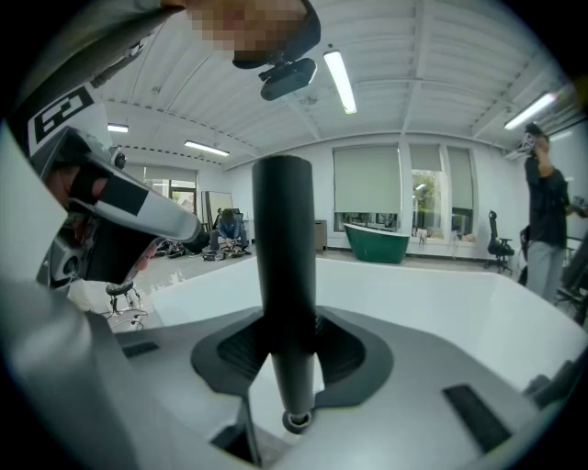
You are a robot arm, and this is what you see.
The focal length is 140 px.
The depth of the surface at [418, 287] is 0.47 m.
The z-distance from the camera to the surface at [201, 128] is 2.06 m.
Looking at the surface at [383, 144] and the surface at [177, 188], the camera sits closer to the surface at [383, 144].
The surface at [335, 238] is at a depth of 3.13 m.
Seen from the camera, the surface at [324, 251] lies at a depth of 3.04 m.
